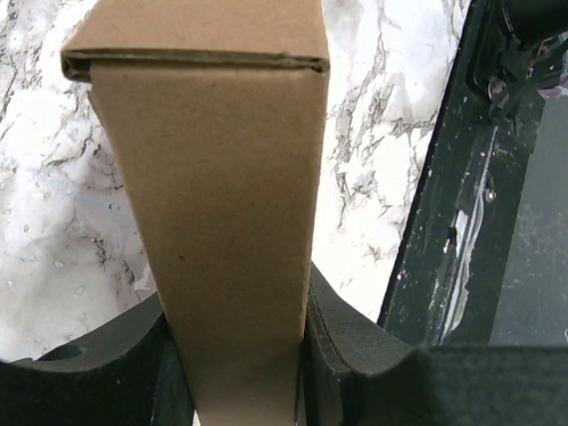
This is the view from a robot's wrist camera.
farthest of point <146, 280> and point <0, 262> - Point <146, 280>.
point <404, 114> range from camera - 0.365 m.
Euclidean point <50, 272>–point <72, 120> - 0.081 m.
point <72, 120> camera range - 0.233 m.
camera-to-point <50, 272> distance - 0.224 m.
